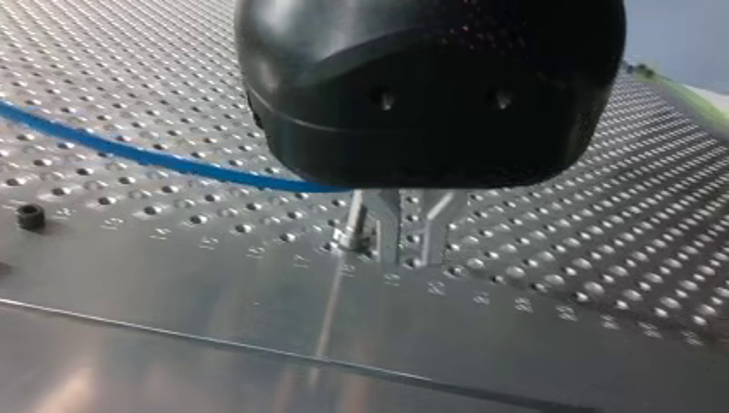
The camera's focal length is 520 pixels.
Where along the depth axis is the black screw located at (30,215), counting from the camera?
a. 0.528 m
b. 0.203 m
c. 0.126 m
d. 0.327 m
b
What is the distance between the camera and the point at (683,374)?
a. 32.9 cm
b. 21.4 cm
b
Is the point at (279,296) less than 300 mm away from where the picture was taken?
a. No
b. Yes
b
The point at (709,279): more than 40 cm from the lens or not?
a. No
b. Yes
a
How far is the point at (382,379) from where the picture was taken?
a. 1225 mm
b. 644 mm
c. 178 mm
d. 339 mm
c
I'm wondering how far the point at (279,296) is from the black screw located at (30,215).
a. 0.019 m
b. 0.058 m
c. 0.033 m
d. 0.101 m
d
